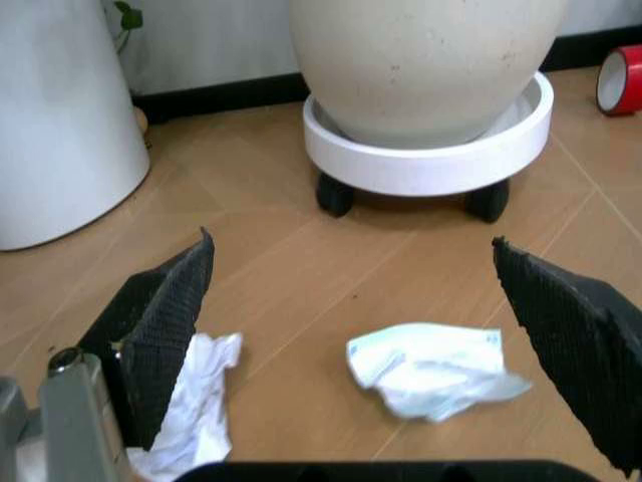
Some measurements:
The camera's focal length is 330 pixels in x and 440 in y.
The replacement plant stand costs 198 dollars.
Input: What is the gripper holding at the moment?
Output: Nothing, its jaws are open
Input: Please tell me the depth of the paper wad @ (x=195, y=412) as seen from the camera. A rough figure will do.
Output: ~13 inches
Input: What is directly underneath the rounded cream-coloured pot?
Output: A round white tray on black wheels is underneath the pot.
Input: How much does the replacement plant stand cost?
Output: The replacement plant stand costs 198 dollars.
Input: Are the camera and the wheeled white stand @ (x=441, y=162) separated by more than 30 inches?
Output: No
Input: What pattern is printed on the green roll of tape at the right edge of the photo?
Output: The roll at the right edge is red, not green, and no printed pattern can be seen on it.
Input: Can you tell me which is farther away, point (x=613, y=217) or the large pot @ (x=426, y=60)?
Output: Point (x=613, y=217)
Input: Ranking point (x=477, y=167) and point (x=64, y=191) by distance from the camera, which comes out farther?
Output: Point (x=64, y=191)
